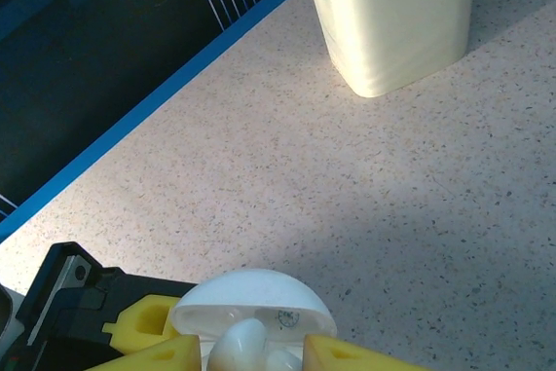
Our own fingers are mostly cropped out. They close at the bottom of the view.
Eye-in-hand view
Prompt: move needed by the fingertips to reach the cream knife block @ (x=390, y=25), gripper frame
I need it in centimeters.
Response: 12.6 cm to the right, then 7.3 cm up, then 30.6 cm forward

